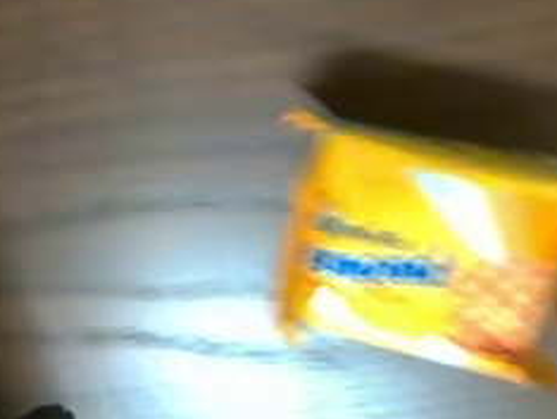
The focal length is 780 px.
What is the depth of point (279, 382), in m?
0.214
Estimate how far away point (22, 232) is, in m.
0.207
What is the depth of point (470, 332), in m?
0.175
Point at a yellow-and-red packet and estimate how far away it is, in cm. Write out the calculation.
Location: (441, 227)
Edges: (420, 357), (459, 143)
Size in the image = √((459 − 420)² + (357 − 143)²) = 218 px
True size ≈ 5.0 cm
Depth = focal length × true size ÷ size in the image = 780 × 5.0 ÷ 218 = 17.9 cm
